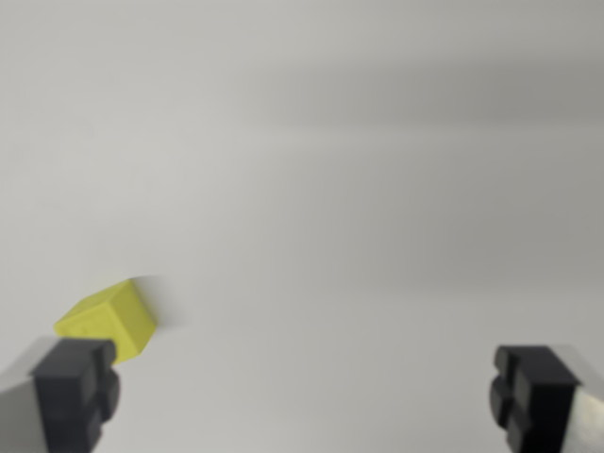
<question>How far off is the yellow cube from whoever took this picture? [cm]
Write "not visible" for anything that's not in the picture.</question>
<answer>Approximately 40 cm</answer>
